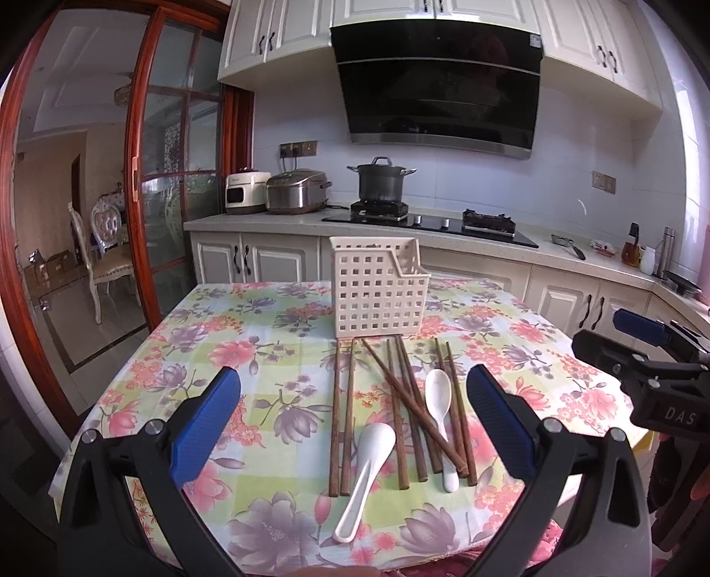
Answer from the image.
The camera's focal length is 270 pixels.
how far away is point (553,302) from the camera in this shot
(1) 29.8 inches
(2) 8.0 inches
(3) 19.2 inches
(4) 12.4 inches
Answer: (1) 29.8 inches
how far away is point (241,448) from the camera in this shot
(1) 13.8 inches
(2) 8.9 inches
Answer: (2) 8.9 inches
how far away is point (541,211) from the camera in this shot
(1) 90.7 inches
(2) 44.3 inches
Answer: (2) 44.3 inches
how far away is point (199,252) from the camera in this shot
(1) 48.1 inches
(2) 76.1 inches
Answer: (1) 48.1 inches
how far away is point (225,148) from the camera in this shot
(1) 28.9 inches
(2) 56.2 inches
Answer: (2) 56.2 inches
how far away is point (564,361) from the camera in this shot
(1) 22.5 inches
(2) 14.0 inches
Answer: (2) 14.0 inches
